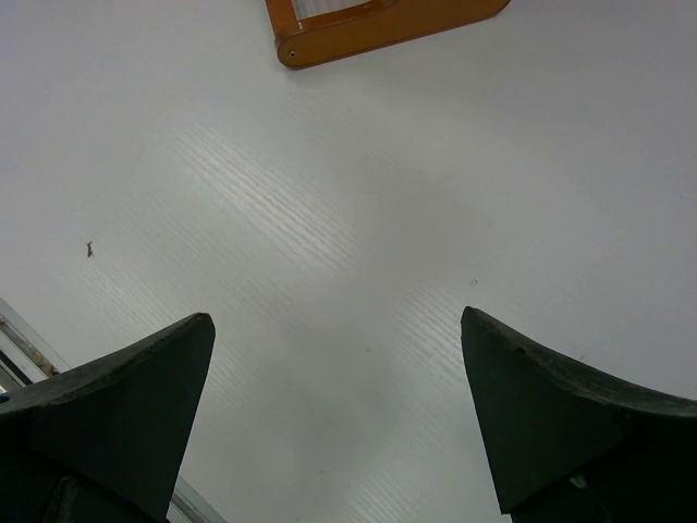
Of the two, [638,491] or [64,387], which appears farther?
[64,387]

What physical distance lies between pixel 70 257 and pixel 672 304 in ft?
1.468

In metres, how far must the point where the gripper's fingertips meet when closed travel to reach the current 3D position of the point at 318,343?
0.165

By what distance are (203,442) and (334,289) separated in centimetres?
14.2

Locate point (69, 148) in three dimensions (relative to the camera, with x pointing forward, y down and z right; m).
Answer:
(0.344, -0.094, -0.228)

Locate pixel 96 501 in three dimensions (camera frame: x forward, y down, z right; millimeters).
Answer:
(81, 45, -48)

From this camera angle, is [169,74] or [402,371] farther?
[169,74]

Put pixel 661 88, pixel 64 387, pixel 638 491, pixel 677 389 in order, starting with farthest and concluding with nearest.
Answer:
pixel 661 88 > pixel 677 389 > pixel 64 387 > pixel 638 491

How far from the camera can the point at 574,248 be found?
314 mm

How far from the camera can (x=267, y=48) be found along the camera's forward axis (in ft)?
1.161

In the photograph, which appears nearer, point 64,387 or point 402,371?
point 64,387

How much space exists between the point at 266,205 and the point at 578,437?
287 millimetres

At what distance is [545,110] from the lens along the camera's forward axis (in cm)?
33.4

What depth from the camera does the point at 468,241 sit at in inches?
12.51

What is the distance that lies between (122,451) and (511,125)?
0.333 meters

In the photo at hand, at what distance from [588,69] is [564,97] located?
3.2 cm

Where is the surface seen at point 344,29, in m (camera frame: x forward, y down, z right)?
(0.319, -0.175, -0.004)

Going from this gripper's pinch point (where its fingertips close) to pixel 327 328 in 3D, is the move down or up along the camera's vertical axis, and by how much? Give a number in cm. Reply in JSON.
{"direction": "down", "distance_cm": 2.7}

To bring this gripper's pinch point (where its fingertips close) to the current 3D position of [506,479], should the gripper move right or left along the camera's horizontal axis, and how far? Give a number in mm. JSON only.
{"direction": "right", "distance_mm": 44}

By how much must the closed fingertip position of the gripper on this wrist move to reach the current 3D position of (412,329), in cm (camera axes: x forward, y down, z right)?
(15.9, 2.7, 4.9)

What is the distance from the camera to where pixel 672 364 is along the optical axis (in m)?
0.297

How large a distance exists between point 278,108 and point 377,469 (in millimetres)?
280

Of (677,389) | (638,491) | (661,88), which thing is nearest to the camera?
(638,491)

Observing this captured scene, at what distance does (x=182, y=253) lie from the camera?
32.5 centimetres

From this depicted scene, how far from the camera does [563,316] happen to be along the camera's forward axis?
305 millimetres

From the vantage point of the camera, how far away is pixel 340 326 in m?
0.310

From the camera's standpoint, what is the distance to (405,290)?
31.3 centimetres
